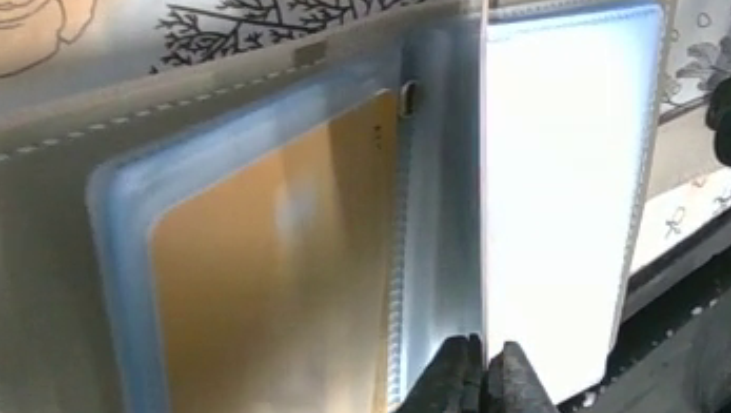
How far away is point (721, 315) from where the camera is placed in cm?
29.3

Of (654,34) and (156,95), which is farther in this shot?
(654,34)

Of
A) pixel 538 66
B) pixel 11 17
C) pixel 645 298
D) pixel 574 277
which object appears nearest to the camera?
pixel 11 17

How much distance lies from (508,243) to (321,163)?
5.6cm

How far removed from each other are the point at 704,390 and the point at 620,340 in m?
0.068

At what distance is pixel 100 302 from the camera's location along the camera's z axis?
0.420ft

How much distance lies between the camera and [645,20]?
18.2 centimetres

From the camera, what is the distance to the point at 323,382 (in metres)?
0.161

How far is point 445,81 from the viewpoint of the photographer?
6.34 inches

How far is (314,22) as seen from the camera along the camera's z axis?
0.143 meters

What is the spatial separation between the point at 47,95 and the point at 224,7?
27 millimetres

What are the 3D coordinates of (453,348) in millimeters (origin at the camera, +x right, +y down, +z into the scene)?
(13, 21, 134)

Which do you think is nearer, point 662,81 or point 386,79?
point 386,79

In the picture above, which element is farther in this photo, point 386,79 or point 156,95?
point 386,79

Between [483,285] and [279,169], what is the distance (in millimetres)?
59

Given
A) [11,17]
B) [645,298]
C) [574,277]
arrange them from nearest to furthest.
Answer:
1. [11,17]
2. [574,277]
3. [645,298]

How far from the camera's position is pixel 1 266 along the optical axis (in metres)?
0.120

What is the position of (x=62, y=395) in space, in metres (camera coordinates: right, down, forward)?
(-0.041, 0.026, 0.130)

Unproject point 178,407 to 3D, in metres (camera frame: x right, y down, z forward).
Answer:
(-0.027, 0.030, 0.139)

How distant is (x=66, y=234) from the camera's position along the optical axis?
122 mm

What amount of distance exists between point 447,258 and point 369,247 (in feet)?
0.077

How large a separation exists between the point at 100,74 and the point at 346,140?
3.9cm

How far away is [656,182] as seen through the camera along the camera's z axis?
23.4 centimetres
